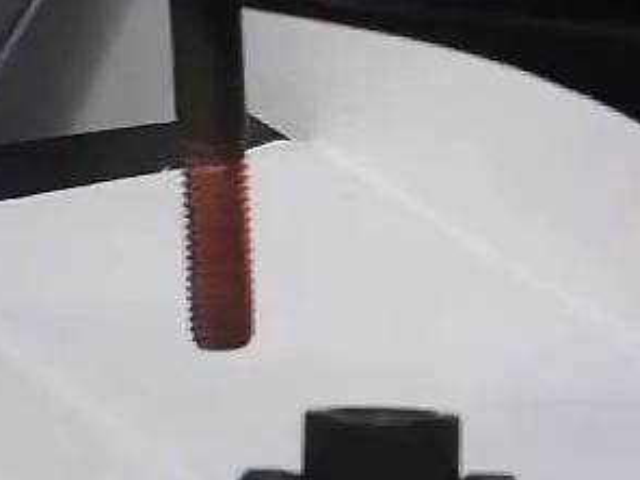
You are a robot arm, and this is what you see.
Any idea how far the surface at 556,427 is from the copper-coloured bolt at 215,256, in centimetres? Straight line: 51.0 centimetres.
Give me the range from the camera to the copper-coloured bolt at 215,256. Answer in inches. Approximately 5.5 inches.
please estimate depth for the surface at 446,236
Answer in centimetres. I'd say 80.8 centimetres.
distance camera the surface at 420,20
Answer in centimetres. I'd estimate 12.9 centimetres.
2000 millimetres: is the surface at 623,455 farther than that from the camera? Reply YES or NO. NO.
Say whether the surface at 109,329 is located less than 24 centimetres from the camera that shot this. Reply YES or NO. NO.
